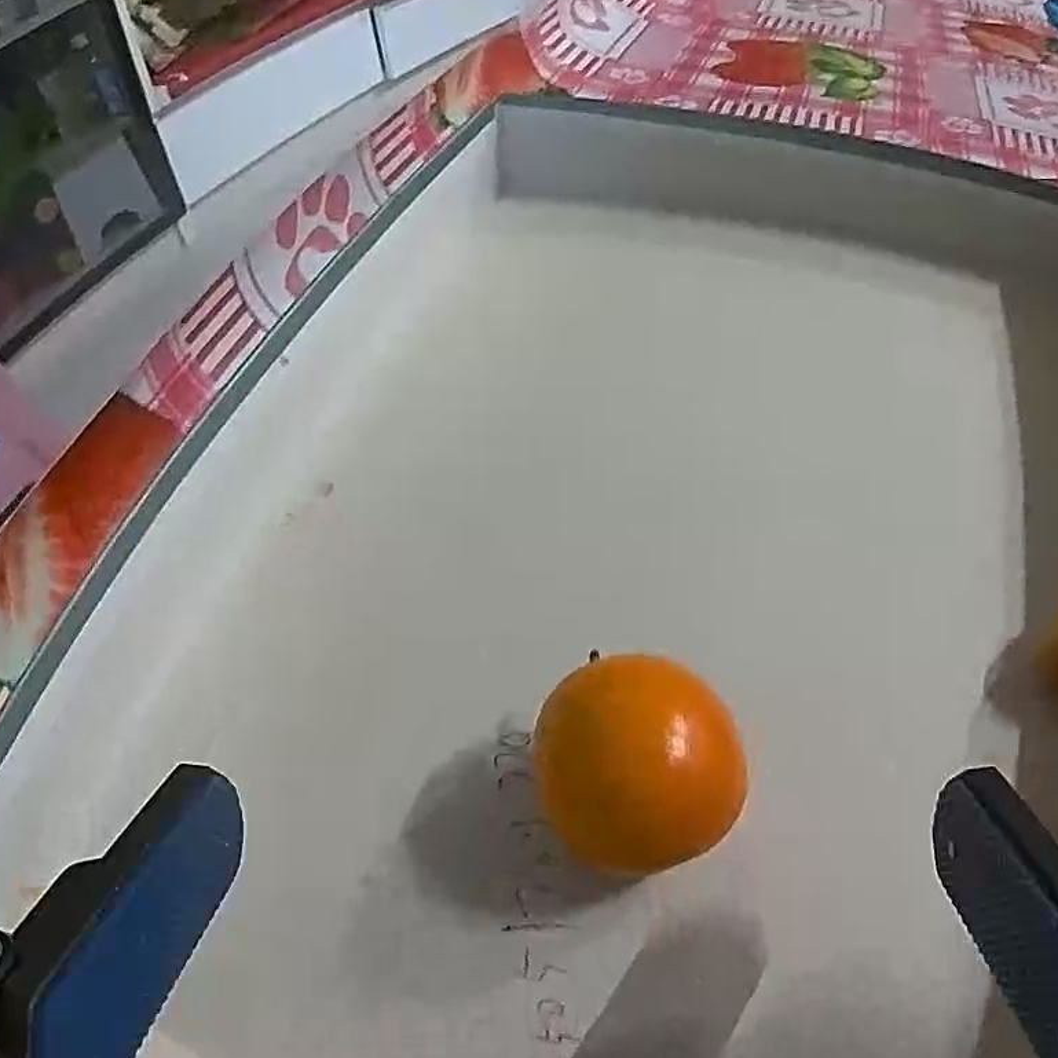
**Is the strip of image to the left of the white tray located at <802, 417> narrower than the strip to its right?**
no

**If only the left half of the picture were blacked out, would the white tray located at <802, 417> be mostly blacked out too?**
no

